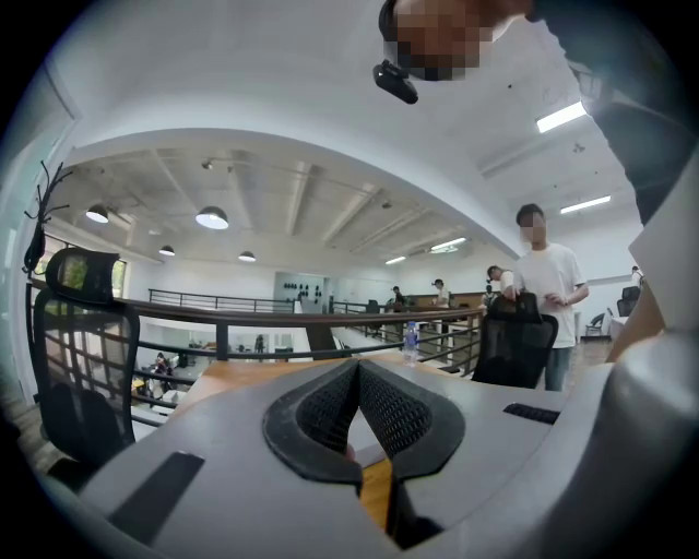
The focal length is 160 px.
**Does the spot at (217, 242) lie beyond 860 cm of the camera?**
No

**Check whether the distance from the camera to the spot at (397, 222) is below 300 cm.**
No

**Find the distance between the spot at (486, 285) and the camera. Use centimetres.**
435.8 cm

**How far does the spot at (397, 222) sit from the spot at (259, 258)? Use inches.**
198.6 in

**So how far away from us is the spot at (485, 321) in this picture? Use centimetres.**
97.1 cm

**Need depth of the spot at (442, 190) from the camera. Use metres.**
1.614 m

